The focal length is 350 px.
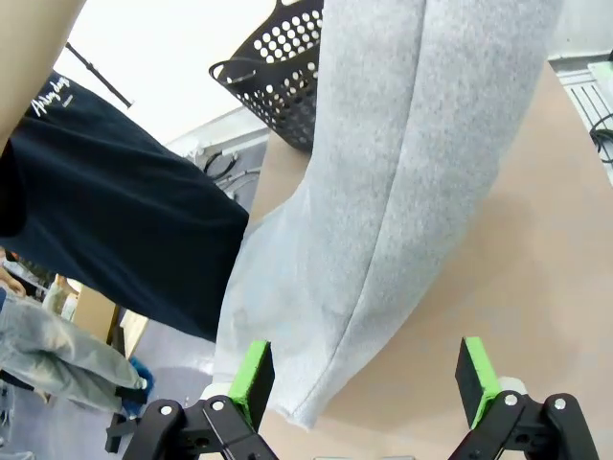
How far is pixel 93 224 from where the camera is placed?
0.41 meters

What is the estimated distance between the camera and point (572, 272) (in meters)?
0.30

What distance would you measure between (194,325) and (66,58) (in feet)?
7.51

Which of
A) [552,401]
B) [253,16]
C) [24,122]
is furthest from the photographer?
[253,16]

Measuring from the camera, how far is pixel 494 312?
13.19 inches

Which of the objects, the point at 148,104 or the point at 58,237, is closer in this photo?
the point at 58,237

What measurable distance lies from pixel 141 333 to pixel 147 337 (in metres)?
0.07

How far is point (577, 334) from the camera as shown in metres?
0.27

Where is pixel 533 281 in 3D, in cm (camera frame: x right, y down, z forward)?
(25.3, 5.2, 32.7)

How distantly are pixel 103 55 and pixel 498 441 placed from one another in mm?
2463

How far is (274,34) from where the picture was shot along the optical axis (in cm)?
60.8

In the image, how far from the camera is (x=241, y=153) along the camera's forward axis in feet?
7.73

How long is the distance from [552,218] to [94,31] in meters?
2.37

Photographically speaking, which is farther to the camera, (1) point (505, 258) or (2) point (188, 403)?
(2) point (188, 403)

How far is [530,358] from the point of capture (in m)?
0.29

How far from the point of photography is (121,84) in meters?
1.96

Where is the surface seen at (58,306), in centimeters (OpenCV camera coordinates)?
(-193.7, 56.1, 218.5)

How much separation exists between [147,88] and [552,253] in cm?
234.1

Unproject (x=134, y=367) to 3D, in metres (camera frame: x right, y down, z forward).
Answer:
(-1.095, 0.848, 1.911)

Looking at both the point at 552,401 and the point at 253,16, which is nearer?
the point at 552,401

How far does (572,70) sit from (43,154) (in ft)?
7.06

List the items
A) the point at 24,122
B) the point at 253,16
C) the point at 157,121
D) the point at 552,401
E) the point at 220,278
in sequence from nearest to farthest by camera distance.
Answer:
1. the point at 552,401
2. the point at 24,122
3. the point at 220,278
4. the point at 157,121
5. the point at 253,16

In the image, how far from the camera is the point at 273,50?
61.7 cm
